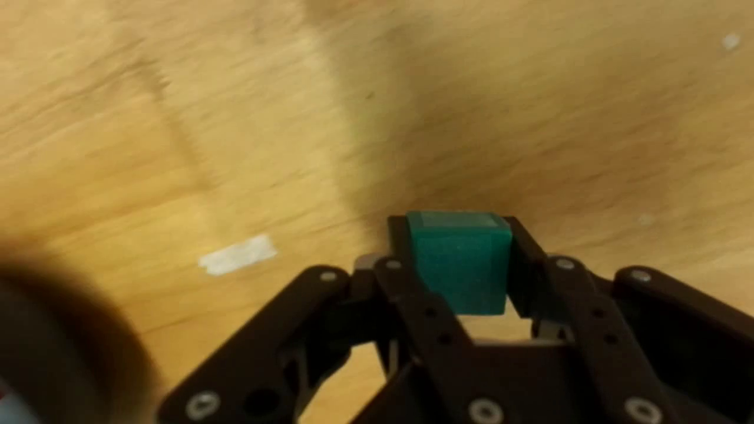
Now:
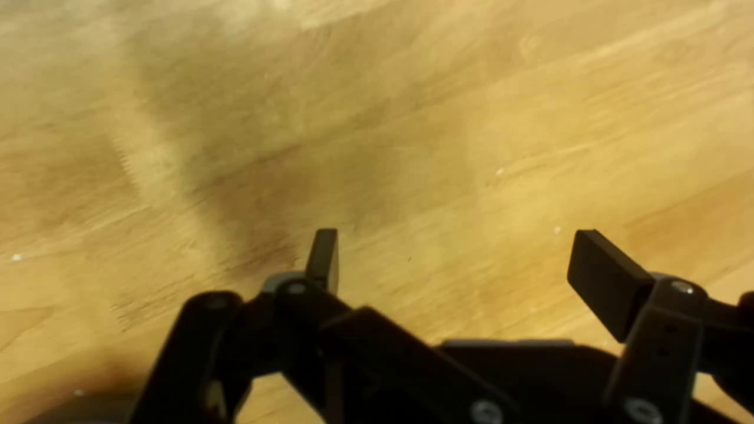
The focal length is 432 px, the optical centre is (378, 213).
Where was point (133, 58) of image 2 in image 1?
out of view
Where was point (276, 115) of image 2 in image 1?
out of view
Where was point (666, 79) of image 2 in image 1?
out of view
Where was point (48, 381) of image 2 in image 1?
out of view
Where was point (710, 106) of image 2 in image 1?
out of view
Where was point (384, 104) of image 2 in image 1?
out of view
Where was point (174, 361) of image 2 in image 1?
on the gripper
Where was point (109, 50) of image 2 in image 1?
out of view
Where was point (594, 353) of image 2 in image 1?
on the gripper
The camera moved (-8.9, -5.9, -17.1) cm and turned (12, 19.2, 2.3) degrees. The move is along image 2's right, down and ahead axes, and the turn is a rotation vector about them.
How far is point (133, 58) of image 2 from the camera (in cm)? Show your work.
Same point in image 1: out of view, so can't triangulate
Depth ≈ 29.1 cm
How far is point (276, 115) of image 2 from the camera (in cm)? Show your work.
Same point in image 1: out of view, so can't triangulate
Depth ≈ 31.8 cm
